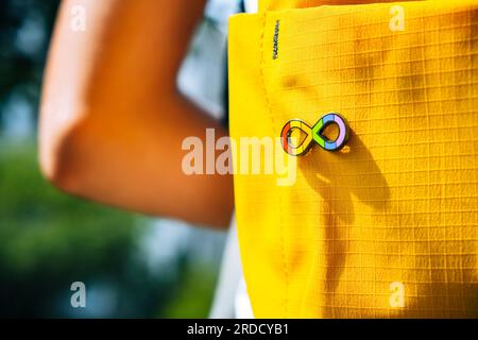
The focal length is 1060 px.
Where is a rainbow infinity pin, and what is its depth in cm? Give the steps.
Location: (314, 135)
Edges: (280, 140), (350, 129)
Apparent size = √((350 − 280)² + (140 − 129)²) = 71 px
Physical size ≈ 2.9 cm
Depth = focal length × physical size / apparent size = 1060 × 2.9 / 71 = 43.3 cm
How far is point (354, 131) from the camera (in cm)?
43.3
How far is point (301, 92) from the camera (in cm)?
44.3
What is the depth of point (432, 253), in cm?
41.9
